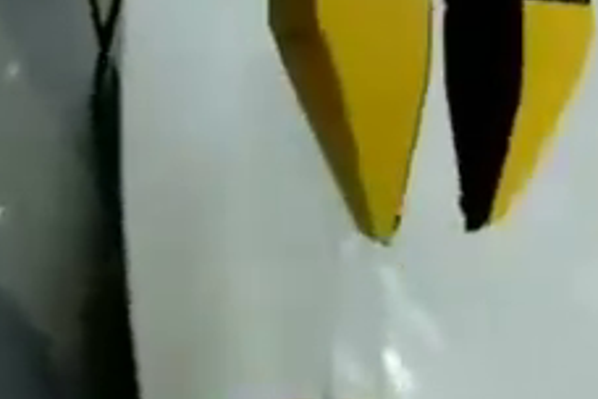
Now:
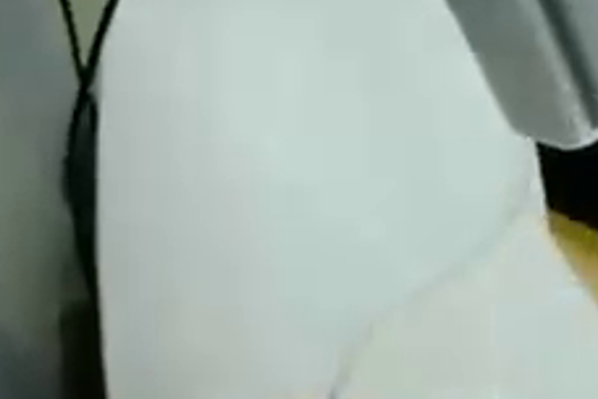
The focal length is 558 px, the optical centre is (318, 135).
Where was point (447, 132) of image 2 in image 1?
hidden
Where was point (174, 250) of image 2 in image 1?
[202, 220]
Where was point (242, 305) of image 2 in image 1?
[274, 275]
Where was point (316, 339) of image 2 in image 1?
[351, 309]
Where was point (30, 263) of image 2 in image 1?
[52, 236]
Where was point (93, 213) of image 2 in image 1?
[117, 184]
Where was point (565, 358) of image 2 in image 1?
out of view
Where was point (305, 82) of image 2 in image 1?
hidden
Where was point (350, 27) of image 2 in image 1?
out of view
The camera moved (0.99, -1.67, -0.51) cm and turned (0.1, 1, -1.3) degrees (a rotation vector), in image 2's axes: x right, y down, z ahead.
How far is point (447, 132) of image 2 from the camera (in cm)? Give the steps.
In image 1: hidden, so can't triangulate
Depth: about 39.1 cm
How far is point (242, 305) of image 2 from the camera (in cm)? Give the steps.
In image 1: (274, 275)
Lens distortion: too large to triangulate
Depth: about 25.1 cm
